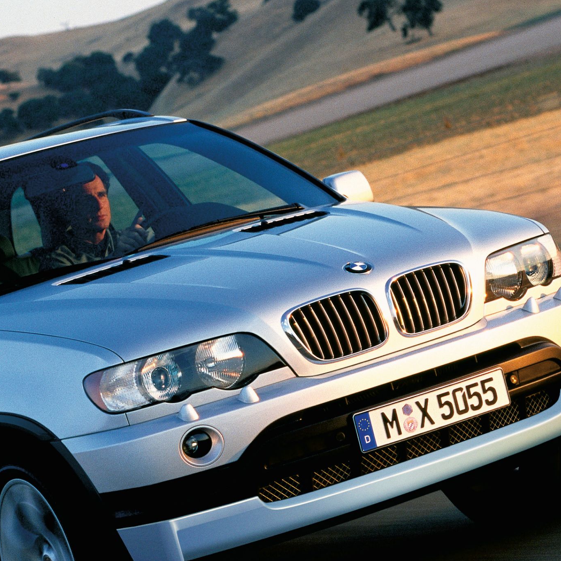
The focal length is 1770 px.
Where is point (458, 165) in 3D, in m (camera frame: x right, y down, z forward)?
(2.88, -1.86, 28.93)

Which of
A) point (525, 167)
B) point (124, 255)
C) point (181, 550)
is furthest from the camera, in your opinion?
point (525, 167)

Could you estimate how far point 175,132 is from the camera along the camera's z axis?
7321 mm

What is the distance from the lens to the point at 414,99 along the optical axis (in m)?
57.2

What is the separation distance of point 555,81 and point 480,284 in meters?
35.1

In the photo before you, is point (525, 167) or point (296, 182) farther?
point (525, 167)

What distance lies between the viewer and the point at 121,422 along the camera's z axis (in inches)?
208

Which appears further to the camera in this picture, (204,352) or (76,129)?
(76,129)

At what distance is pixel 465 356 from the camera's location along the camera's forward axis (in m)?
5.75

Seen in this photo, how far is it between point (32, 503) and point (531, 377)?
1.70 meters

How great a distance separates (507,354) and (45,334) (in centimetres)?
153

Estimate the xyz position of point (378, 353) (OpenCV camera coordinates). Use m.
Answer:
(0.31, 0.23, 5.59)

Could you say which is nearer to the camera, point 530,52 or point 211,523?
point 211,523

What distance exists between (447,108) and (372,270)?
41627 millimetres

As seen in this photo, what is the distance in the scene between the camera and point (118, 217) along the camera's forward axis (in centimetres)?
666

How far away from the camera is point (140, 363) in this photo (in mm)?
5301

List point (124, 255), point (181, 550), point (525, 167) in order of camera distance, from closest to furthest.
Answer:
1. point (181, 550)
2. point (124, 255)
3. point (525, 167)

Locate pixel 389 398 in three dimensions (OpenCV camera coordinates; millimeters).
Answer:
(342, 371, 5558)

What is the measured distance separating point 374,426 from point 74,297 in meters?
1.08

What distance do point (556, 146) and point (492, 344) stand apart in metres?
20.5

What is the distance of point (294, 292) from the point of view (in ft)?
18.2

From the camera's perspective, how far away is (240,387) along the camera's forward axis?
5369 millimetres

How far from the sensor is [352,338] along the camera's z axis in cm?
557
